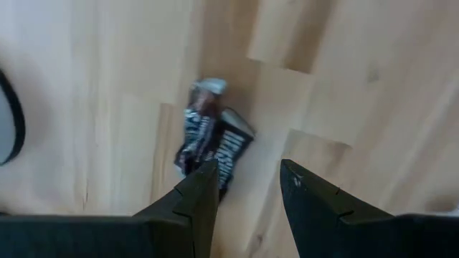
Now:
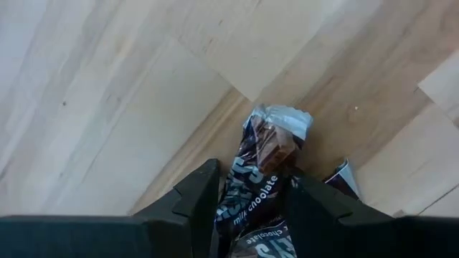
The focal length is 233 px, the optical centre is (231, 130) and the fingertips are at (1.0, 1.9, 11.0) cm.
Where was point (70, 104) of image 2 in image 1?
[99, 145]
